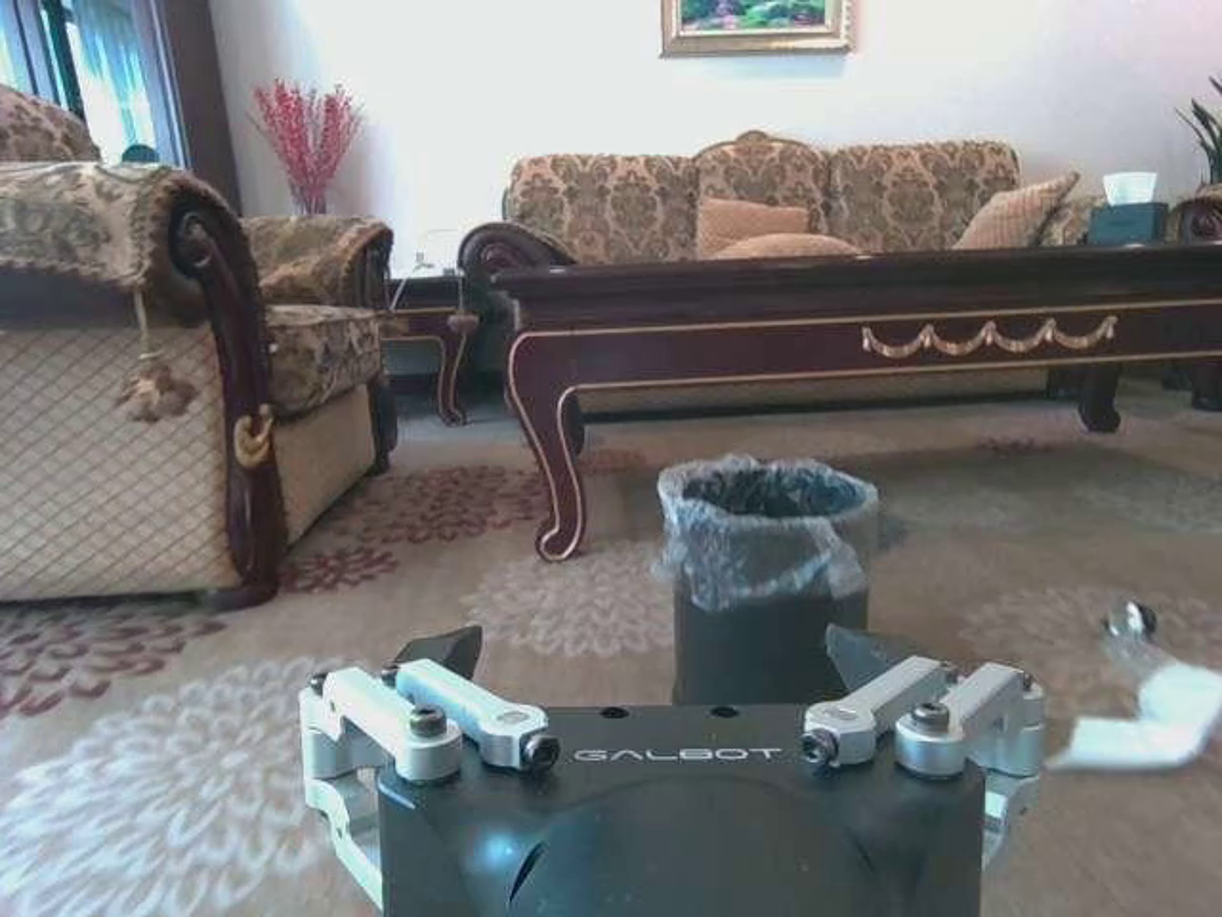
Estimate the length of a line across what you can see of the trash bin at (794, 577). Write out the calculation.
Physical span ≈ 19.7 cm
Endpoints: (673, 581), (865, 576)
Span in the image = √((865 − 673)² + (581 − 576)²) = 192 px
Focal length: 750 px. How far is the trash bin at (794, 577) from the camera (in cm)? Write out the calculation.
Depth = focal length × physical span / span in the image = 750 × 19.7 / 192 = 77.0 cm
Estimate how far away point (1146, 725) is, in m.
0.767
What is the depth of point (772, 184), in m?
2.985
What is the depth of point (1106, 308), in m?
1.305
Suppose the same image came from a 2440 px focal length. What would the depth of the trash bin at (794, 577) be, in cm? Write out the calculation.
Depth = focal length × physical span / span in the image = 2440 × 19.7 / 192 = 250.4 cm
